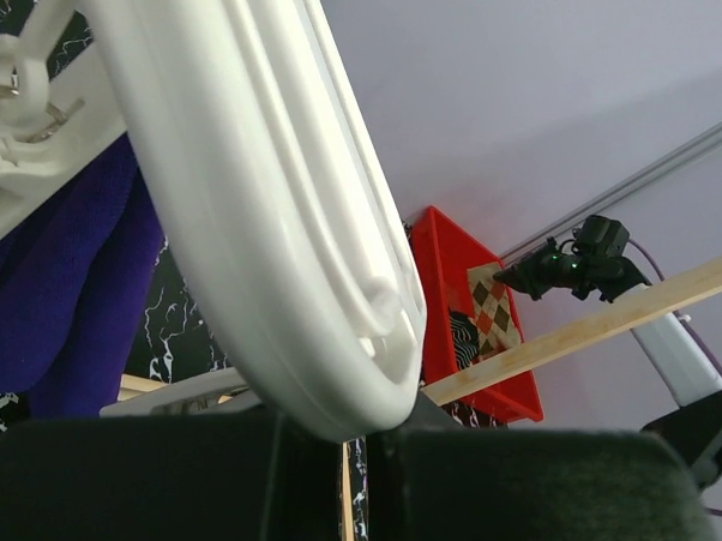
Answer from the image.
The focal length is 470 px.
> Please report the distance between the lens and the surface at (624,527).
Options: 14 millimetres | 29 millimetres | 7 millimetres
29 millimetres
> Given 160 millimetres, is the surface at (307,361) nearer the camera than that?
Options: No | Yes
Yes
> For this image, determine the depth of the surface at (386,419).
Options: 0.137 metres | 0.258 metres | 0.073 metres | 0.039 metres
0.073 metres
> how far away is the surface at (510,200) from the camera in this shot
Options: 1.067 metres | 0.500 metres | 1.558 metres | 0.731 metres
1.067 metres
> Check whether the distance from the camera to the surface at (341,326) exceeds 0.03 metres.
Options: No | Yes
Yes
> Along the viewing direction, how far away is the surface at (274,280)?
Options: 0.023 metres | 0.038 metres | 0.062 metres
0.062 metres
